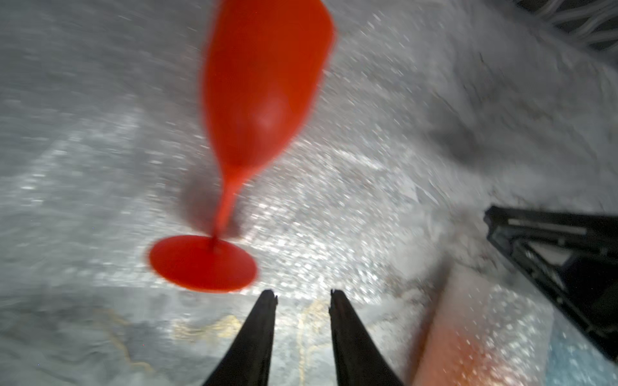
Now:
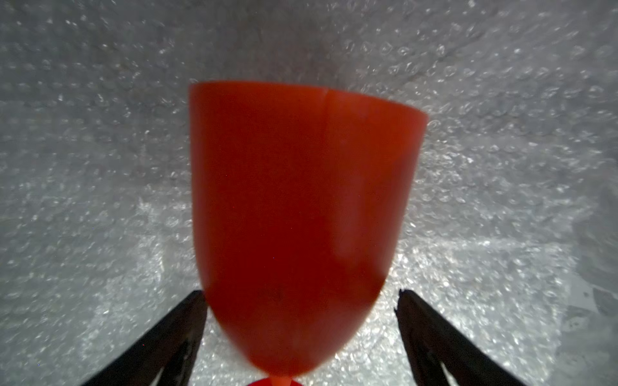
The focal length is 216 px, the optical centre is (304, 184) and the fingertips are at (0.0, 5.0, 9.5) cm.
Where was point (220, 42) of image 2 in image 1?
out of view
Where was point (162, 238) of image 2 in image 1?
[141, 99]
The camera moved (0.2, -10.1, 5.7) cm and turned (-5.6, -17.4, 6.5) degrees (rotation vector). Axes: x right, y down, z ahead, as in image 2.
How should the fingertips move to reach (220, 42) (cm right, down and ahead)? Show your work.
Same point in image 1: out of view, so can't triangulate
Depth by eye ≈ 12.2 cm
Right of the camera ≈ -4.8 cm
Down from the camera ≈ -7.5 cm
From the fingertips = (right, down, depth) - fingertips = (-4.8, -7.5, 12.2) - (0.0, 5.0, 9.5) = (-4.8, -12.5, 2.7) cm
Is that point where the fingertips would close? no
